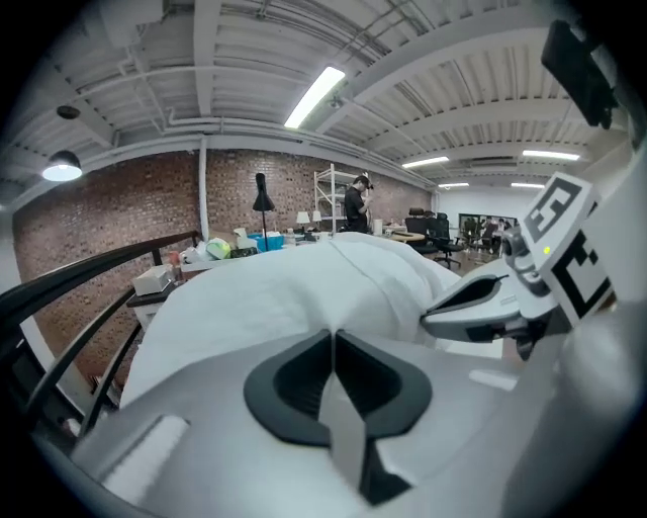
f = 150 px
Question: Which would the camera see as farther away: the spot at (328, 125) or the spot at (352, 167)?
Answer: the spot at (352, 167)

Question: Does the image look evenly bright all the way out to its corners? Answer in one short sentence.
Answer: No, the corners fade to black while the middle is well lit.

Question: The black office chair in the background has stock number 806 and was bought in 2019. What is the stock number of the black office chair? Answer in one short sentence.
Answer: The black office chair's stock number is 806.

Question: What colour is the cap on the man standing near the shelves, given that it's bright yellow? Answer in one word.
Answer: Black

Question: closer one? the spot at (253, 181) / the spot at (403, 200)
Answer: the spot at (253, 181)

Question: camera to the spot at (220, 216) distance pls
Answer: about 2.25 meters

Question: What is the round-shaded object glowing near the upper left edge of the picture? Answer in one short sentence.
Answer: It is a hanging ceiling lamp.

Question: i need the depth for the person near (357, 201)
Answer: about 1.95 meters

